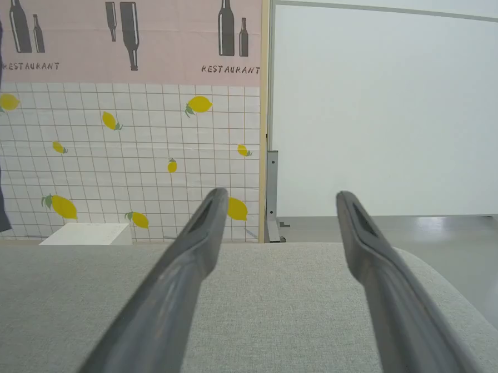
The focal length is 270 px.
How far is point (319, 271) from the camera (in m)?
0.405
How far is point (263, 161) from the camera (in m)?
0.906
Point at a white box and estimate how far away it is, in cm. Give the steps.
Location: (88, 233)
Edge pixels: (54, 232), (130, 232)
Apparent span = 130 - 54 = 76 px
Real span ~ 23.7 cm
Distance from the camera = focal length * real span / apparent span = 270 * 23.7 / 76 = 84.2 cm
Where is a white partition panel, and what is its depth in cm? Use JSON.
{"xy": [416, 112], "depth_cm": 106.4}
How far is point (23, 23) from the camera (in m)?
0.750
